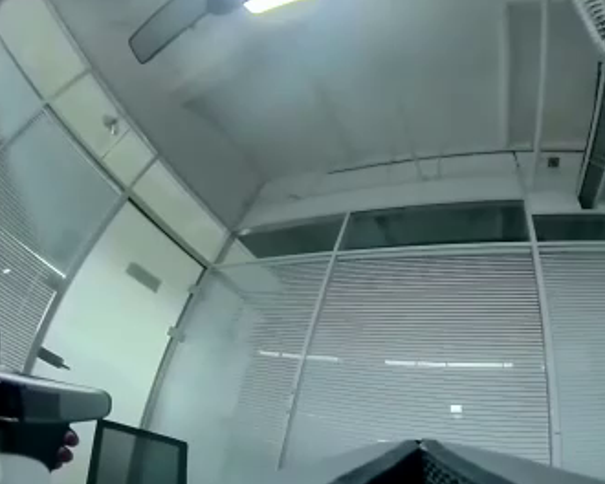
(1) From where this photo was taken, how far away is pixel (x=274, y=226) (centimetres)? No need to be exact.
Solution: roughly 272 centimetres
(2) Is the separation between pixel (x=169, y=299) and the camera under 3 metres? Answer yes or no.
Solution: yes
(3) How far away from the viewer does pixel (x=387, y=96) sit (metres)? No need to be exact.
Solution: roughly 2.11 metres
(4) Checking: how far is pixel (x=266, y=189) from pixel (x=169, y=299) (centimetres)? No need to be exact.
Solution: roughly 151 centimetres
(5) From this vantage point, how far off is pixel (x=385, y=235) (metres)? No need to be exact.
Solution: roughly 1.90 metres
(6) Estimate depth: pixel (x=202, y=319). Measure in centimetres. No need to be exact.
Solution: roughly 234 centimetres
